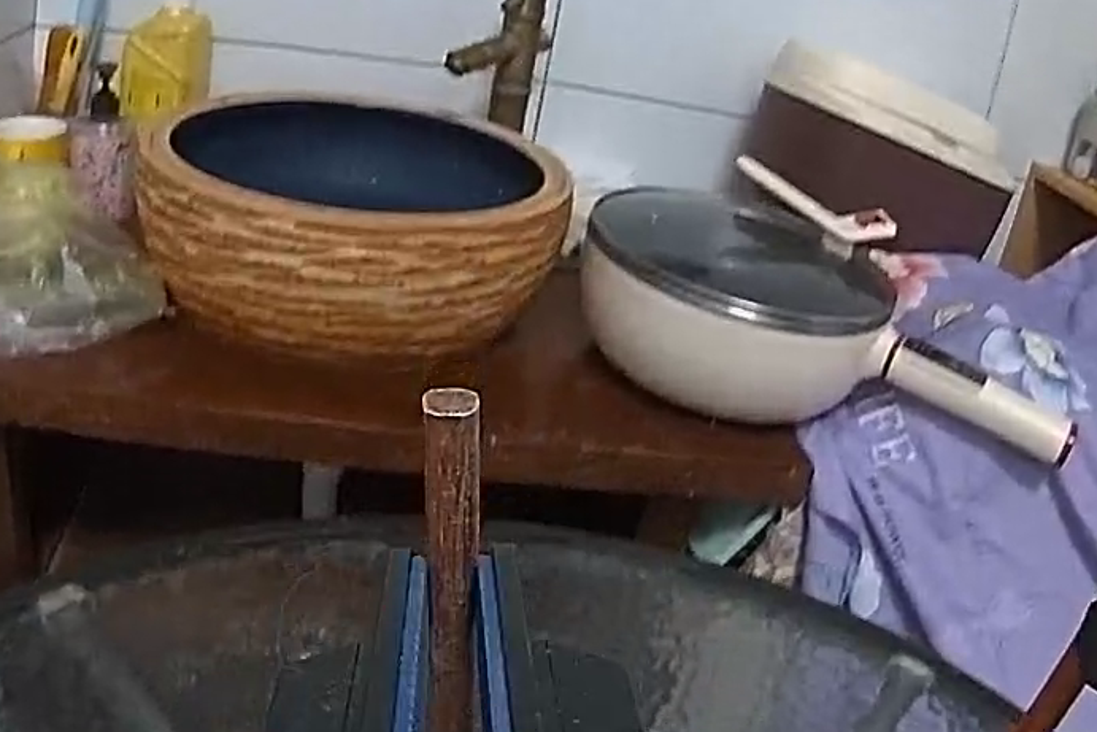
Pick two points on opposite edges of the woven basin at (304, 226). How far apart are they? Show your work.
True size ≈ 34.2 cm
Edge pixels: (139, 210), (560, 249)
Size in pixels = √((560 - 139)² + (249 - 210)²) = 423 px
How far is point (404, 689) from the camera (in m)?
0.093
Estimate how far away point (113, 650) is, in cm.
47.7
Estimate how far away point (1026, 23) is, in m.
1.075
